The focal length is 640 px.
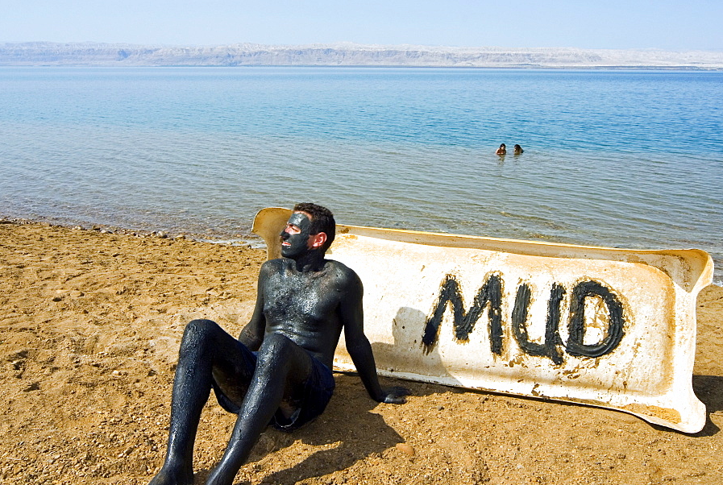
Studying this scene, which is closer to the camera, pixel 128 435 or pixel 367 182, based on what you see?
pixel 128 435

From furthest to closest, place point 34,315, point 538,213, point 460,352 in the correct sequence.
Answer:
point 538,213, point 34,315, point 460,352

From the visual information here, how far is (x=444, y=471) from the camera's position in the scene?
386cm

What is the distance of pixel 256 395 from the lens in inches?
131

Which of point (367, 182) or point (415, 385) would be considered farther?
point (367, 182)

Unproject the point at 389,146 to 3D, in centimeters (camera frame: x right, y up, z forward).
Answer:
(106, 363, 2401)

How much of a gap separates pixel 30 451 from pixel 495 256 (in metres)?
3.50

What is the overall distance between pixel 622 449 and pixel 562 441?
380 millimetres

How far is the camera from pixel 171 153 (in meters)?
22.0

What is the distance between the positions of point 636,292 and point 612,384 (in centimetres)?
70

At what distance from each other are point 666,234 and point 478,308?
8.36 metres

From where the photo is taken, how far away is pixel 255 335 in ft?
14.5

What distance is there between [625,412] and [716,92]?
84.6 m

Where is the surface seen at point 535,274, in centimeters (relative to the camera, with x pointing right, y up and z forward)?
(135, -25, 494)

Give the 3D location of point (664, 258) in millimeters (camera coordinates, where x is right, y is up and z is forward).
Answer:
(2266, -117, 4737)

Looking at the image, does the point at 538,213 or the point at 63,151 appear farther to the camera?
the point at 63,151

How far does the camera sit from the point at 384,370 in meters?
5.15

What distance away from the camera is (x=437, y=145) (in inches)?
960

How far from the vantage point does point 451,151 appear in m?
22.9

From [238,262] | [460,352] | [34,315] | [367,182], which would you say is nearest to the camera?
[460,352]

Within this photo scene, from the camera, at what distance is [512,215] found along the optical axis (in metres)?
13.2

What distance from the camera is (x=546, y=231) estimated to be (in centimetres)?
1180

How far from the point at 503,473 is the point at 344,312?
1394 mm
